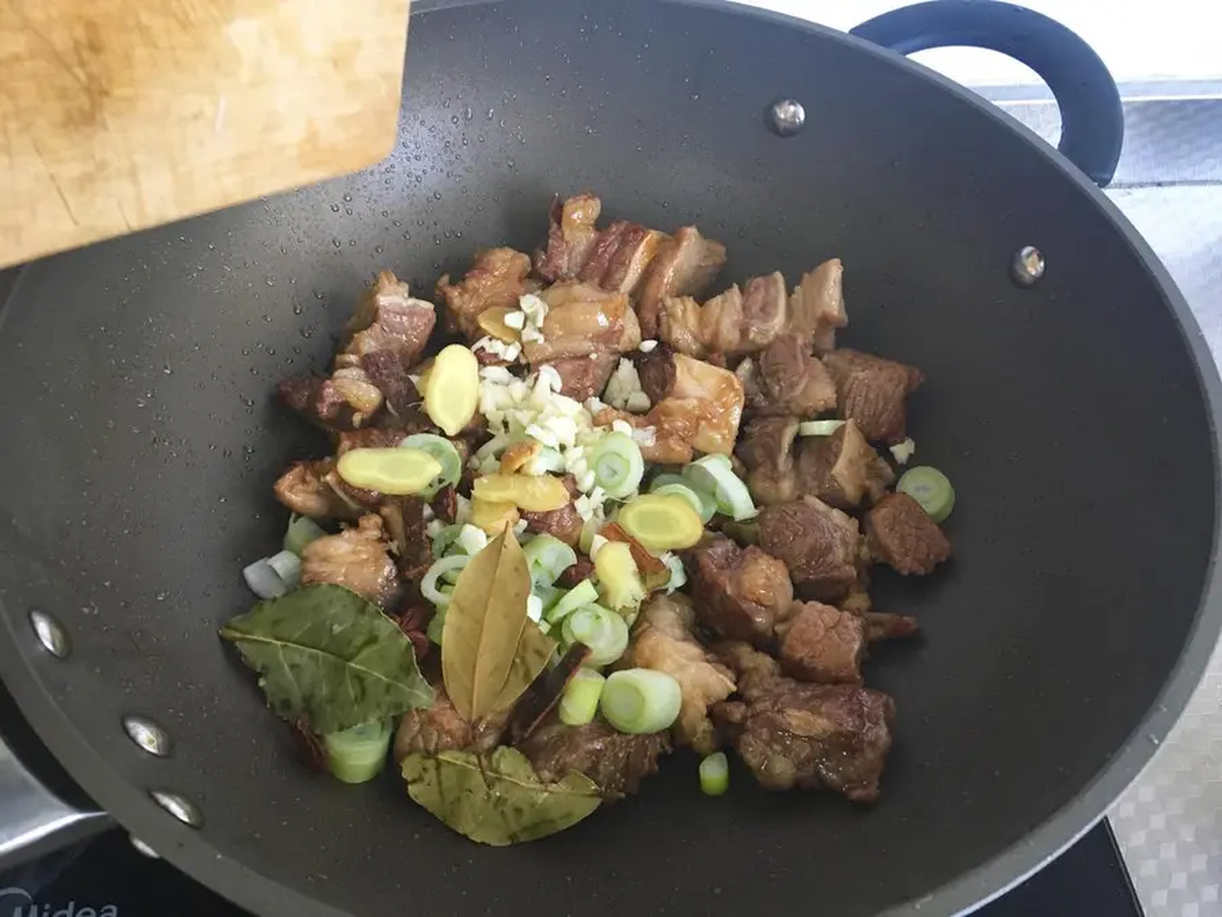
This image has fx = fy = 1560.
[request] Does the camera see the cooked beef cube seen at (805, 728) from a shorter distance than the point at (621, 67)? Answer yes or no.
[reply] Yes
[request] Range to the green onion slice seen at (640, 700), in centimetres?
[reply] 45.2cm
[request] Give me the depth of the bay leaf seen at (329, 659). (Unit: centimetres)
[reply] 43.9cm
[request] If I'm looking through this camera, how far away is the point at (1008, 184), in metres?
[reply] 0.502m
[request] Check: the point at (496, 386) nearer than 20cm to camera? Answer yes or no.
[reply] No
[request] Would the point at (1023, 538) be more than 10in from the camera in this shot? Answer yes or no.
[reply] Yes
